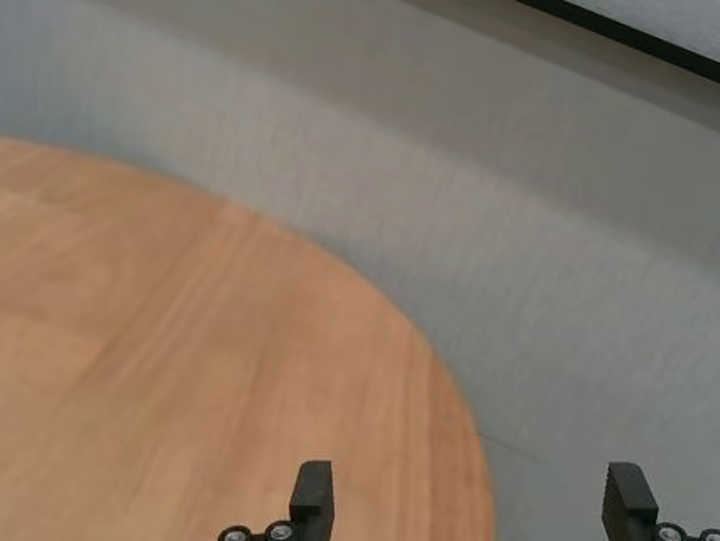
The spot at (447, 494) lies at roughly 35.6 cm from the camera.
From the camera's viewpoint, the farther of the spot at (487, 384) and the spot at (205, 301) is the spot at (487, 384).
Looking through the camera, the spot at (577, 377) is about 55.2 cm away.
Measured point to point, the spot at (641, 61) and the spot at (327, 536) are 42.2 cm apart.
